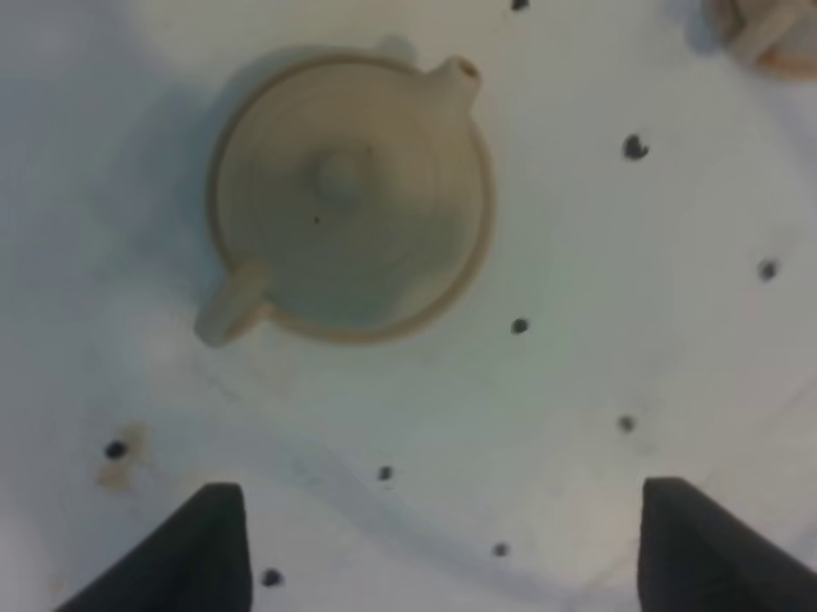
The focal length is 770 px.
> From the camera, which is not to the left of the other, the handle seen at column 232, row 310 or the spout seen at column 462, row 74?
[A] the spout [B] the handle
A
> In a vertically flipped version of this photo, is the handle seen at column 232, row 310 on the right or left?
[A] right [B] left
B
